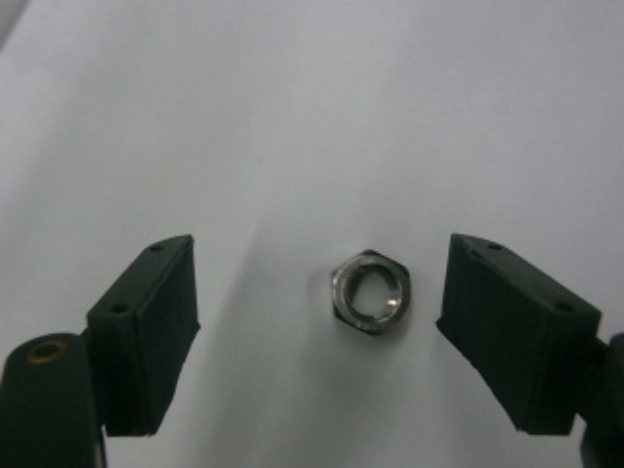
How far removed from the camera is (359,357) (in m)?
0.123

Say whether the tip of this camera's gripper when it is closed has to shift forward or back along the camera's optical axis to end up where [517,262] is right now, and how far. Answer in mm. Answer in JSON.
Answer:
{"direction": "back", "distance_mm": 30}

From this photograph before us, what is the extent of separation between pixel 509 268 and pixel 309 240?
0.061m

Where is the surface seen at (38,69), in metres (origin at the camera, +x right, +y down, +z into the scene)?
(-0.093, -0.056, 0.138)

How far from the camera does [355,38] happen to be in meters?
0.138

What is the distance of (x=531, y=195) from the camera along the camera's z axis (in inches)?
5.12

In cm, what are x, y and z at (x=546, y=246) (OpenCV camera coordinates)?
(6.9, 0.4, 12.8)

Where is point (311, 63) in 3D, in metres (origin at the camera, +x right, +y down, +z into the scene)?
(0.000, -0.055, 0.137)

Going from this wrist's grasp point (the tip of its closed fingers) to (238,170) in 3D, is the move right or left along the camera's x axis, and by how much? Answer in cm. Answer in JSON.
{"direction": "left", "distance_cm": 2.6}

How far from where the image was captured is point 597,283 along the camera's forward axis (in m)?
0.126

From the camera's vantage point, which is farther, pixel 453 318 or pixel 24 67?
pixel 24 67

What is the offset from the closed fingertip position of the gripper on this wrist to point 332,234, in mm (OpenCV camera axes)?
(3, -7, 15)

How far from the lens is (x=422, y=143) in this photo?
5.22 inches

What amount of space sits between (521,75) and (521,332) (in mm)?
96

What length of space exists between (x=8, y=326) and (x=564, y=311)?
146 millimetres

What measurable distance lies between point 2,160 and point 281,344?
110 mm

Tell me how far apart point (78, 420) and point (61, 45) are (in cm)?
13.8

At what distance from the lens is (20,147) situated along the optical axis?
134 mm

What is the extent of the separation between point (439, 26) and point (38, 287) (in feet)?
0.500

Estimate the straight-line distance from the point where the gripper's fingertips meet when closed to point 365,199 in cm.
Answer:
2.8

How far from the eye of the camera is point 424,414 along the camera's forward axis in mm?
120

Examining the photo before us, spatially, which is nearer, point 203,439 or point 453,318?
point 453,318

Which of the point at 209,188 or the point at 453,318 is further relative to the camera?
the point at 209,188

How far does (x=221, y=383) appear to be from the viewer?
0.400 ft

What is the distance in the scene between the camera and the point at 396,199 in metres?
0.130
